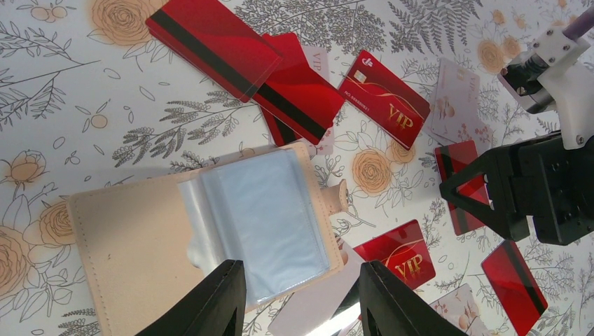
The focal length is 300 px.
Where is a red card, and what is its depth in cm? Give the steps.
Pixel: (380, 94)
Opposite edges: (350, 69), (420, 128)
Size in pixels = sqrt((420 - 350)**2 + (128 - 69)**2) = 92 px
True size ~ 8.7 cm
Depth = focal length * true size / size in pixels = 300 * 8.7 / 92 = 28.4 cm
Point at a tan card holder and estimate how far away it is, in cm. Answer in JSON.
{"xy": [130, 222], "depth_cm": 17.6}
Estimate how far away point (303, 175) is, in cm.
23.1
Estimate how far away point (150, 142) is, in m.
0.204
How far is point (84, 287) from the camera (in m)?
0.179
